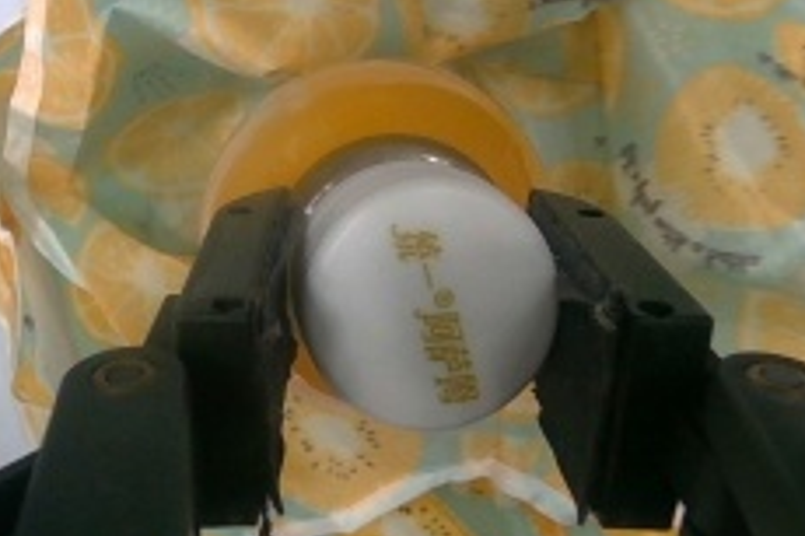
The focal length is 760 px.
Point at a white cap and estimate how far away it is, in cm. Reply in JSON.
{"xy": [428, 306], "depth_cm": 8.8}
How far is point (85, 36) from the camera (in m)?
0.182
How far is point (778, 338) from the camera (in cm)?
19.0
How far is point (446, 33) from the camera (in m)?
0.211
